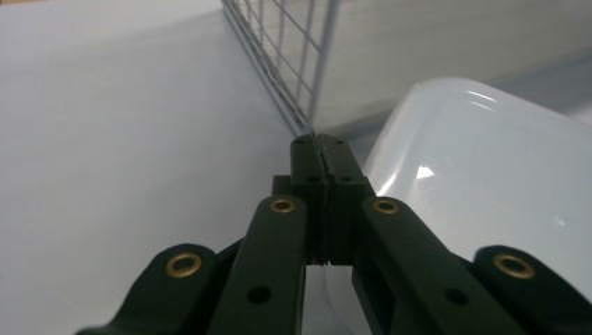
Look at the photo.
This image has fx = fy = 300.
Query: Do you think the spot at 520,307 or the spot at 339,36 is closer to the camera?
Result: spot at 520,307
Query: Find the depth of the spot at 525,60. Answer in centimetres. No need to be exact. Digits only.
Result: 23
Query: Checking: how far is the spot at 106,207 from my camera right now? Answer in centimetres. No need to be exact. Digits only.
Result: 15
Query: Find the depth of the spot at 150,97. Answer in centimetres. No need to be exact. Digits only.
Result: 19
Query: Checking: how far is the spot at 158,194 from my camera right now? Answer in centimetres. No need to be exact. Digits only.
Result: 15
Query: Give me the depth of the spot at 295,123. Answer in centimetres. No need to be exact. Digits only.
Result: 18
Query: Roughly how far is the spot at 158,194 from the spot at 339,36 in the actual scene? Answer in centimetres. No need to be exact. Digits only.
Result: 16
